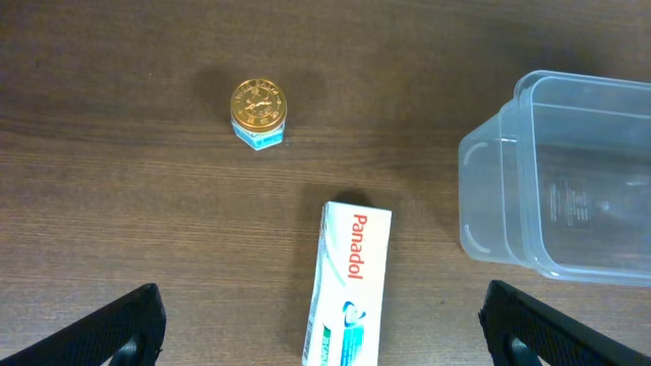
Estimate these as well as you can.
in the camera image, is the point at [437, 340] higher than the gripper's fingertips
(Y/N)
N.
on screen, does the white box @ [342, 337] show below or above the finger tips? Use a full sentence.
The white box @ [342, 337] appears below the finger tips in the photo.
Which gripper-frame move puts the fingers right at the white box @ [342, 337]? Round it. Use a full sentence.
My fingers reach the white box once I move 0 inches right, 5 inches down and 3 inches forward.
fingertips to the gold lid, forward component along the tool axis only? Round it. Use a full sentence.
The gold lid lies ahead of the gripper tips, along the gripper axis, by 7 inches.
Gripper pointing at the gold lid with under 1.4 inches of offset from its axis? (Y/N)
N
